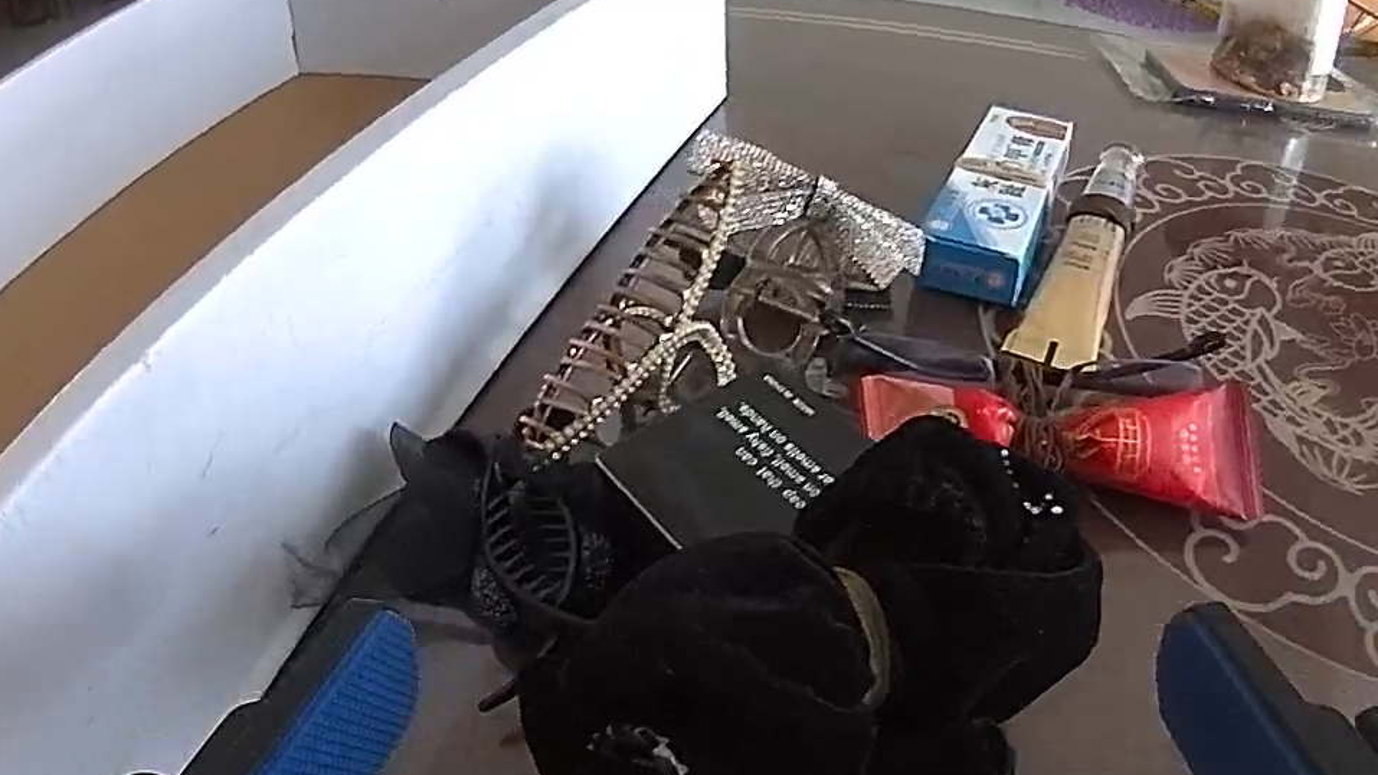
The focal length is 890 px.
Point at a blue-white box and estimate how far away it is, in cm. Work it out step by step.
Position in the image: (998, 203)
Opposite edges: (941, 188), (1046, 219)
Size in pixels = √((1046 − 941)² + (219 − 188)²) = 109 px
Real size ≈ 4.3 cm
Distance = focal length × real size ÷ size in pixels = 890 × 4.3 ÷ 109 = 35.1 cm
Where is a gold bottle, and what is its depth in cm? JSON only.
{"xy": [1070, 280], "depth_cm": 31.9}
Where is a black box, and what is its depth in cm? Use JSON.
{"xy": [749, 455], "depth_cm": 21.5}
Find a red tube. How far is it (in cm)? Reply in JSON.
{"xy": [1092, 445], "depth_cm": 23.7}
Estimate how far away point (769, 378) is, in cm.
23.6
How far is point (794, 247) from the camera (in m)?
0.28
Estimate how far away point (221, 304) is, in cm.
16.2
